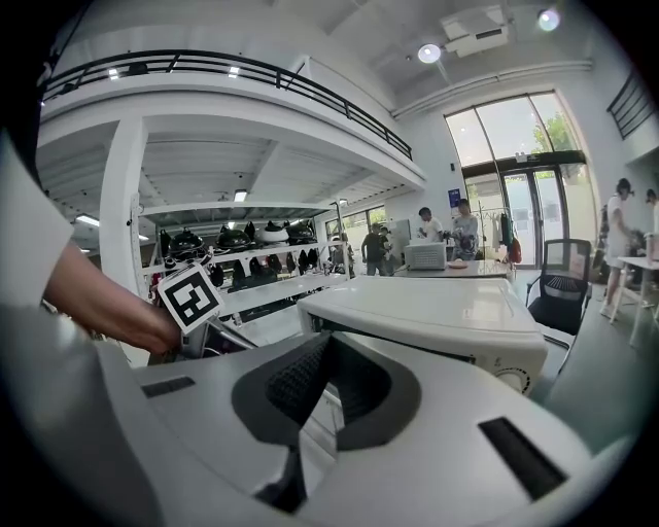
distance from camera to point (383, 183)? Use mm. Roughly 4186 millimeters from the viewpoint.
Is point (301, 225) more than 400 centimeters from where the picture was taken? no
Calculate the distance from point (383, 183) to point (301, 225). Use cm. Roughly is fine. roughly 358 centimeters
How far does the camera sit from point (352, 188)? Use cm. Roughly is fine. That's 433 centimeters.
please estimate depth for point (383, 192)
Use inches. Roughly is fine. That's 191 inches.
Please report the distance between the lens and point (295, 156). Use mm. Somewhere near 2349 millimeters.
